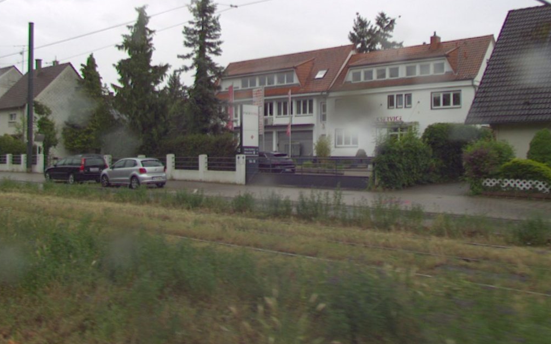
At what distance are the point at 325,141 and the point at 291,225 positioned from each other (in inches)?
1721

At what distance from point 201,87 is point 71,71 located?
2957 centimetres

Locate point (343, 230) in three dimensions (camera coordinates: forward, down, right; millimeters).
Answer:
(11073, 1125, 1357)

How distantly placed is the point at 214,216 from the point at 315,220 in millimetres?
3005

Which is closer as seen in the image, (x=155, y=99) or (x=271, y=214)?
(x=271, y=214)

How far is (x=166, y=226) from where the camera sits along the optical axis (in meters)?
11.4

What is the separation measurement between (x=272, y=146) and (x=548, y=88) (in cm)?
3747

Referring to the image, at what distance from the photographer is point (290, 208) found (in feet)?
42.6

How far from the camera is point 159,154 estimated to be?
107 ft

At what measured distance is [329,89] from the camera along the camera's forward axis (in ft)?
177

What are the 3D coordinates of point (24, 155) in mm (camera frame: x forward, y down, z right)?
(43705, -1254, -20393)

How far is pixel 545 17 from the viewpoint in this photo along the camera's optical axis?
27.1m

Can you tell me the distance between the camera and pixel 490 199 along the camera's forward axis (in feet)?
62.9

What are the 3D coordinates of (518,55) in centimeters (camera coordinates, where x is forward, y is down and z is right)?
(2605, -544, 1161)

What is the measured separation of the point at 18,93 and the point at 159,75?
3122cm

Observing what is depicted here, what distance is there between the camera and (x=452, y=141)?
88.8 ft

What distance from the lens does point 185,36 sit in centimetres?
3302

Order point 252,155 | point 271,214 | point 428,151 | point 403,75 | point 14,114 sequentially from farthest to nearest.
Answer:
1. point 14,114
2. point 403,75
3. point 252,155
4. point 428,151
5. point 271,214

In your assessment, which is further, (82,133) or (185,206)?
(82,133)

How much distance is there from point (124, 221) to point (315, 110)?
1749 inches

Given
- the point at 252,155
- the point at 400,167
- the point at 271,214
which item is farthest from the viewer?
the point at 252,155

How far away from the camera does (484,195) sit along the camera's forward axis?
1947 centimetres

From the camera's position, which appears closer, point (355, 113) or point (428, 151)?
point (428, 151)
